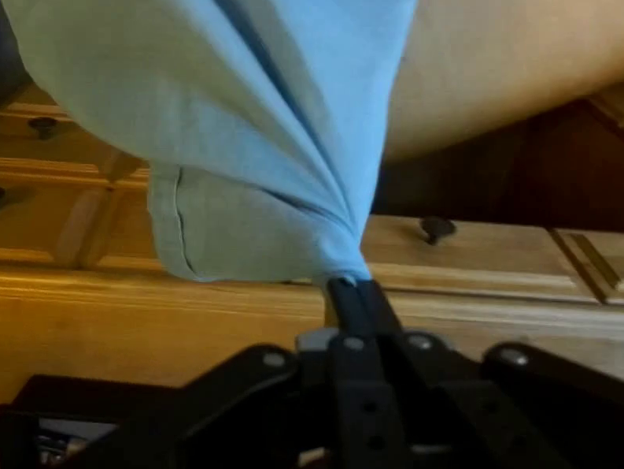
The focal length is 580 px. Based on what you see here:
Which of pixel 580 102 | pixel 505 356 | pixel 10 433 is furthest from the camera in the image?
pixel 580 102

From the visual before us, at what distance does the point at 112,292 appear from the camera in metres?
0.423

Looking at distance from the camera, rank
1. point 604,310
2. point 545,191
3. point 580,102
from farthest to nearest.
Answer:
point 545,191 → point 580,102 → point 604,310

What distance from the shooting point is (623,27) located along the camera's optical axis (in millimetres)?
684

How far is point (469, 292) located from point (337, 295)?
13.34 inches

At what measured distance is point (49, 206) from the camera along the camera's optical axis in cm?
51.5

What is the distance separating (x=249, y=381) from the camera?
110 mm

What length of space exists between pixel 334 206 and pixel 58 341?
0.355 m

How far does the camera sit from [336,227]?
168 millimetres

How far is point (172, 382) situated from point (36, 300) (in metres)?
0.128

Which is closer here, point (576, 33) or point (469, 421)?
point (469, 421)

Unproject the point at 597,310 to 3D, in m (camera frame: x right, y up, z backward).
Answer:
(0.224, -0.061, -0.480)

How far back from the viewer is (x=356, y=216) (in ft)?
0.549

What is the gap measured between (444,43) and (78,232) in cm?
46.5

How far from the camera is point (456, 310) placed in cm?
46.1

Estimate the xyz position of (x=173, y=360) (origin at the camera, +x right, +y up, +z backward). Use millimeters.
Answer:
(-112, -102, -457)

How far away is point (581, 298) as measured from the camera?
1.607 ft

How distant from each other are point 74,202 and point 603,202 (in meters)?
0.793

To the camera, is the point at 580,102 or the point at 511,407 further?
the point at 580,102

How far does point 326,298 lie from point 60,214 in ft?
1.375

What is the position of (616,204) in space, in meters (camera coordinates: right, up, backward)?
(0.451, 0.044, -0.915)

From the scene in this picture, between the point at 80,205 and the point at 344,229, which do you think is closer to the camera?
the point at 344,229

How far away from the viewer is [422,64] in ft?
2.310
